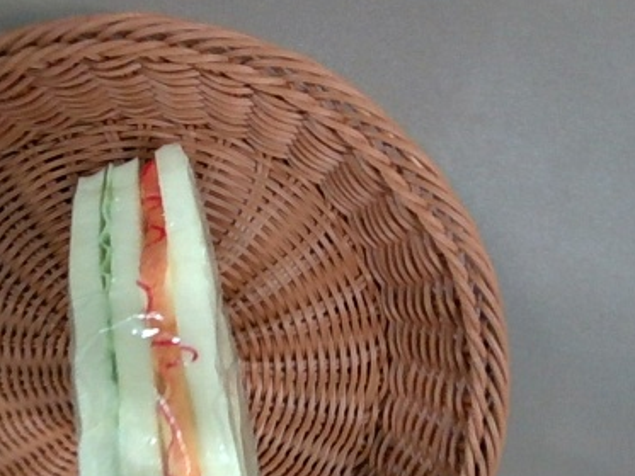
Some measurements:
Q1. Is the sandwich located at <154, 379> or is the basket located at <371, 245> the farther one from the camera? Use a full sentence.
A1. Of the sandwich located at <154, 379> and the basket located at <371, 245>, the one farther from the camera is the basket.

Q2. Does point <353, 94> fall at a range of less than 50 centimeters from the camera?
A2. Yes.

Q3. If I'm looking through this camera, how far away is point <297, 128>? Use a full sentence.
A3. From where the picture was taken, point <297, 128> is about 25.3 centimeters away.

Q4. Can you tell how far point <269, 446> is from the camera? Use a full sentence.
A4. The depth of point <269, 446> is 30.3 centimeters.

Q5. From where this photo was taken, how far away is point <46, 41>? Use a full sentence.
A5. The camera sees point <46, 41> at a depth of 22.0 centimeters.

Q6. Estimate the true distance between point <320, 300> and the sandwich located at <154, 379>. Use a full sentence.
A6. A straight line from point <320, 300> to the sandwich located at <154, 379> would be 10.3 centimeters long.

